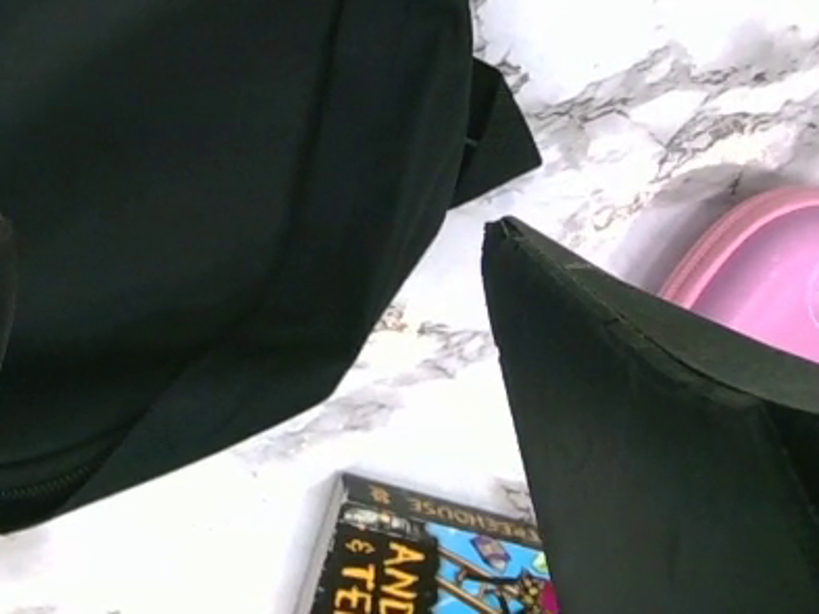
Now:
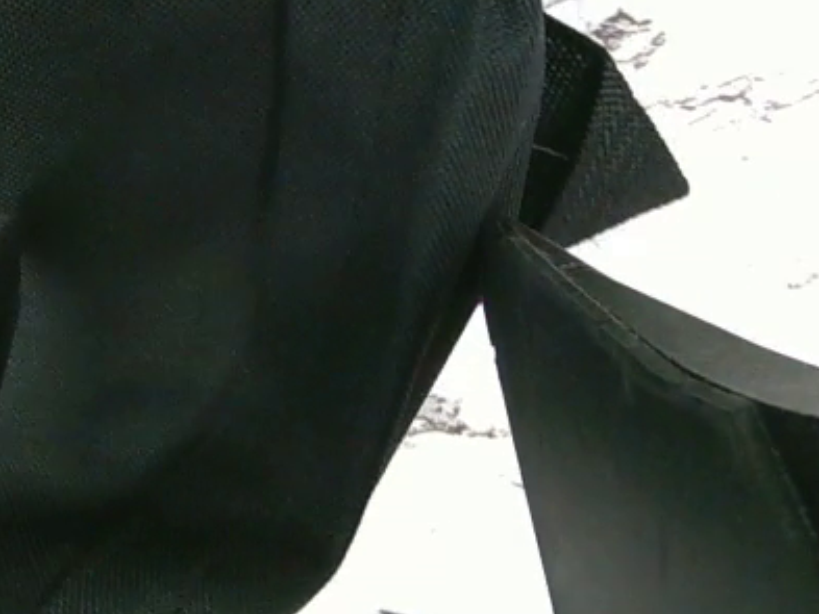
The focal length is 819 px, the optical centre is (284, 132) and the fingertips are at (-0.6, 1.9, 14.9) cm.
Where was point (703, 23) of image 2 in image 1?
[547, 70]
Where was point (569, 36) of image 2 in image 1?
[480, 67]
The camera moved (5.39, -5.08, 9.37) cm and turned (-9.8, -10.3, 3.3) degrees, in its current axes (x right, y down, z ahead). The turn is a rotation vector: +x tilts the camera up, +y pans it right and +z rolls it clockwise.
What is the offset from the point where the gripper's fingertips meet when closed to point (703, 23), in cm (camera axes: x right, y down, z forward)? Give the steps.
Match in image 1: (547, 70)
Lens distortion: small
Corrected for the turn = (547, 70) rotated by (9.8, 10.3, -3.3) degrees = (724, -107)
Shift in y = -107 - 23 = -130 px
Pixels from centre = -107 - 132 = -239 px
Depth = (focal length · move down - pixels from centre · move ahead) / shift = (819 · (-5.08) - (-239) · 9.37) / (-130) = (-4160.52 - (-2239.43)) / (-130) = -1921.09 / (-130) = 14.8 cm
Right of the camera = (x - centre x) · depth / focal length = (703 - 284) · 14.8 / 819 = 7.6 cm
Down from the camera = (y - centre y) · depth / focal length = (23 - 132) · 14.8 / 819 = -2.0 cm
Offset = (right, down, depth) - fingertips = (7.6, -2.0, 14.8) - (-0.6, 1.9, 14.9) = (8.2, -3.9, -0.1) cm
Would the fingertips close on that exact spot? no
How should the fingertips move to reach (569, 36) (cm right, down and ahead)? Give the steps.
Match in image 1: (480, 67)
Lens distortion: small
Corrected for the turn = (480, 67) rotated by (9.8, 10.3, -3.3) degrees = (645, -103)
Shift in y = -103 - 36 = -139 px
Pixels from centre = -103 - 132 = -235 px
Depth = (focal length · move down - pixels from centre · move ahead) / shift = (819 · (-5.08) - (-235) · 9.37) / (-139) = (-4160.52 - (-2201.95)) / (-139) = -1958.57 / (-139) = 14.1 cm
Right of the camera = (x - centre x) · depth / focal length = (569 - 284) · 14.1 / 819 = 4.9 cm
Down from the camera = (y - centre y) · depth / focal length = (36 - 132) · 14.1 / 819 = -1.7 cm
Offset = (right, down, depth) - fingertips = (4.9, -1.7, 14.1) - (-0.6, 1.9, 14.9) = (5.5, -3.6, -0.8) cm
Would the fingertips close on that exact spot? no
